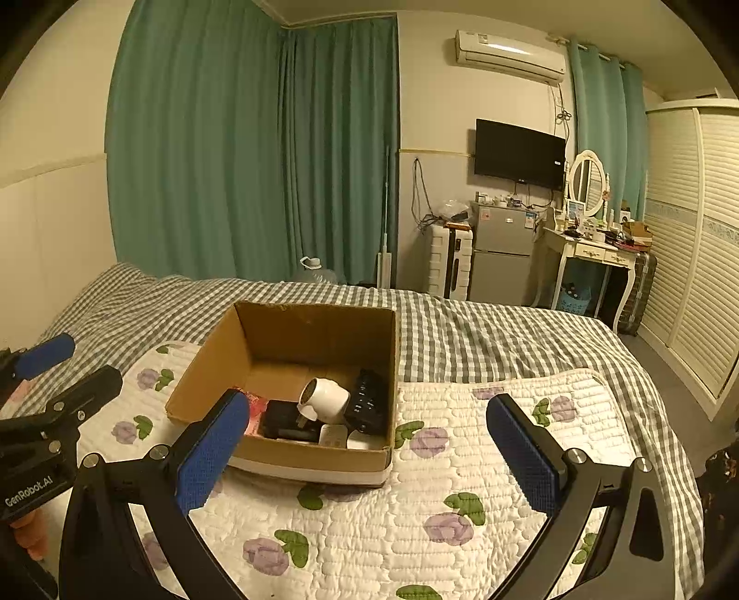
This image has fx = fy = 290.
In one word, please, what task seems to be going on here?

Sorting

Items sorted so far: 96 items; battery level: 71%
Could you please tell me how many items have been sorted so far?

So far, 96 items have been sorted.

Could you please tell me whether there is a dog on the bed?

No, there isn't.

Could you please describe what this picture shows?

The picture shows a bedroom seen from behind dark gripper jaws with blue pads, with an open cardboard box of assorted items on a bed and curtains, a television and a wardrobe in the background.

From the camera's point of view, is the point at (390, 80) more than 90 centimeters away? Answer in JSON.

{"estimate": true}

